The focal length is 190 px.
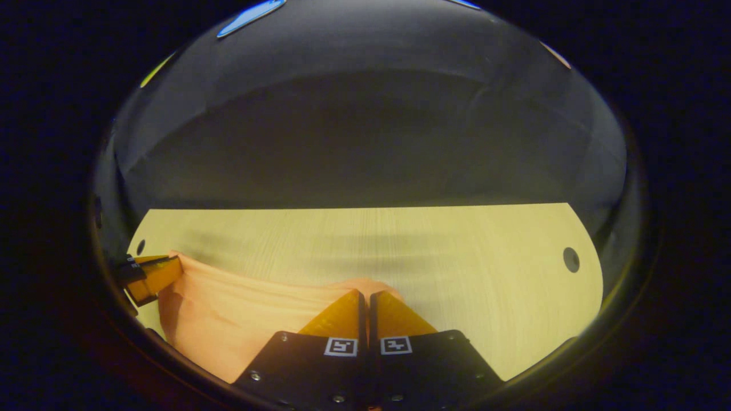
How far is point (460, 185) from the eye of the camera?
23.3 centimetres

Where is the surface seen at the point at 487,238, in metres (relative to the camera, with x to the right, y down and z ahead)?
(0.161, 0.043, 0.204)

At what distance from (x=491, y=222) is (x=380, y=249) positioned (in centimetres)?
17.4

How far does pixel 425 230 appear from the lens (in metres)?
0.22

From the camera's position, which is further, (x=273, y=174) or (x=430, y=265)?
(x=273, y=174)

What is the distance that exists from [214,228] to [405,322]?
31.4cm

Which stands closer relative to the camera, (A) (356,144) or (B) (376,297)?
(B) (376,297)

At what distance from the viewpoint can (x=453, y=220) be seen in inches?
9.21

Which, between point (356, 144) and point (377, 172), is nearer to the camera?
point (356, 144)

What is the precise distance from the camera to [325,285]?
169 mm

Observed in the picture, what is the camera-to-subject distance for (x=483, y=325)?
11.9cm

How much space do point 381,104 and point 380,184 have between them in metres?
0.11

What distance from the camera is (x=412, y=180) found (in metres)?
0.23

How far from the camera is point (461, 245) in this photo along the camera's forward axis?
0.657 feet

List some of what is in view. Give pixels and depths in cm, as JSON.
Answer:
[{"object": "table", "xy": [457, 268], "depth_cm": 17.8}, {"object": "shirt", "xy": [239, 320], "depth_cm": 12.8}]

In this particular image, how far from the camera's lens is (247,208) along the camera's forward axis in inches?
10.41

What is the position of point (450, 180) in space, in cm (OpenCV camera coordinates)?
(11.3, -4.6, 22.6)

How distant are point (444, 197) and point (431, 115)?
5.32 inches
